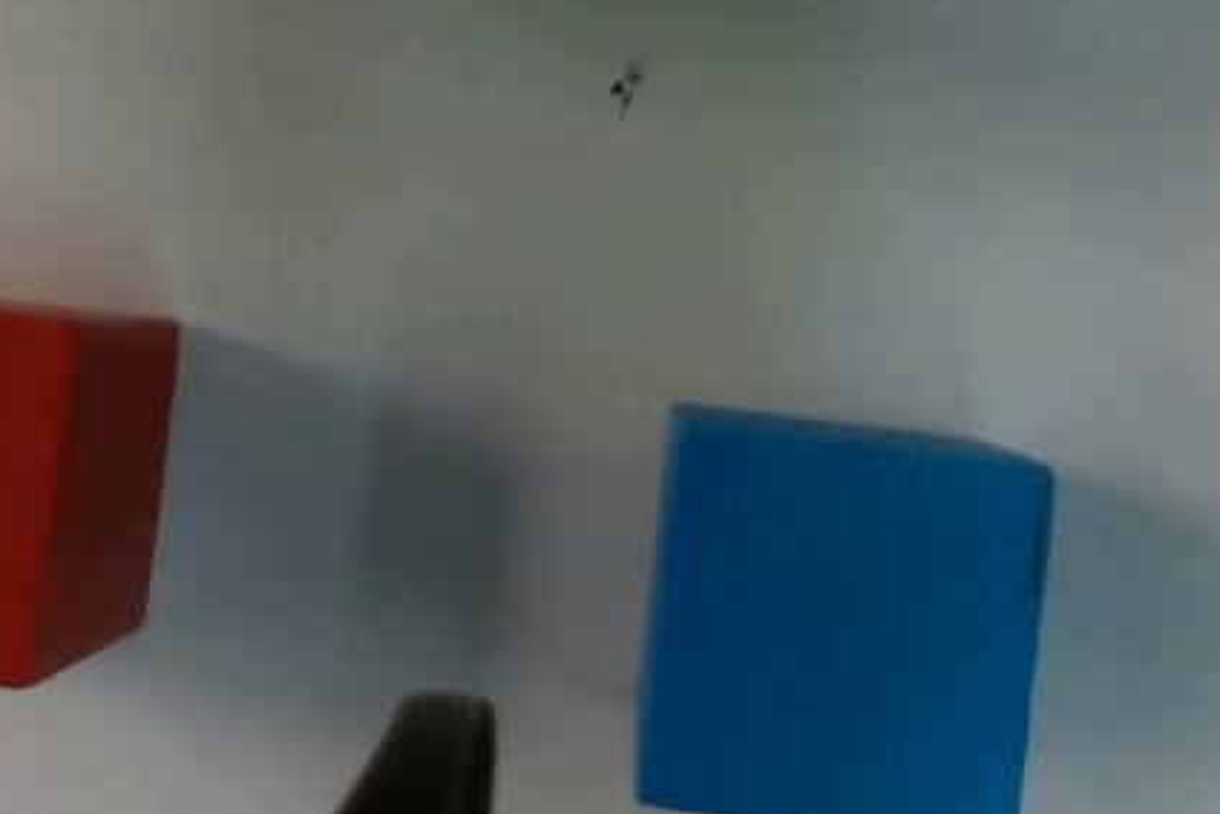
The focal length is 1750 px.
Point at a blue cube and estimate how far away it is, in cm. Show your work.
Pixel: (847, 576)
Endpoints: (655, 607), (1033, 652)
Apparent size = sqrt((1033 - 655)^2 + (652 - 607)^2) = 381 px
True size: about 4.8 cm
Depth = focal length * true size / apparent size = 1750 * 4.8 / 381 = 22.0 cm
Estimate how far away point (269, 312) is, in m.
0.280
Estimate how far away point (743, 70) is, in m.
0.275
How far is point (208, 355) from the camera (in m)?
0.281
